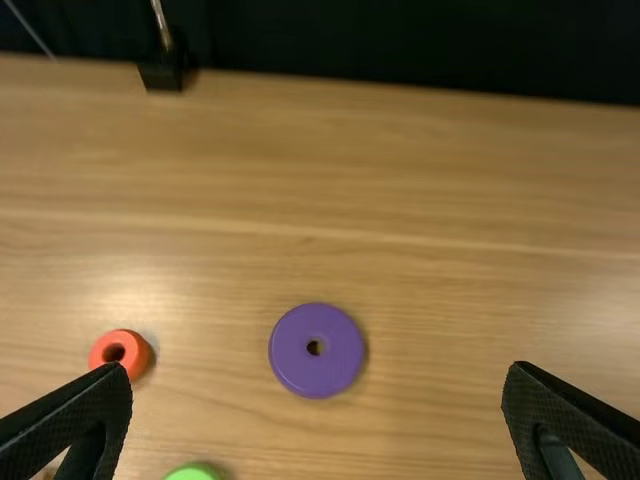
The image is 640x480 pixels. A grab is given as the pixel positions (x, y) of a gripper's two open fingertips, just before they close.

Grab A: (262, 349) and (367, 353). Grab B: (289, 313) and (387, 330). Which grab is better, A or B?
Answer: A

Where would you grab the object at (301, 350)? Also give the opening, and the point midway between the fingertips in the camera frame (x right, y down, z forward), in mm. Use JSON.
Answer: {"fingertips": [[263, 341], [368, 363]], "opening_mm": 90, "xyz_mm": [2, 93, 325]}

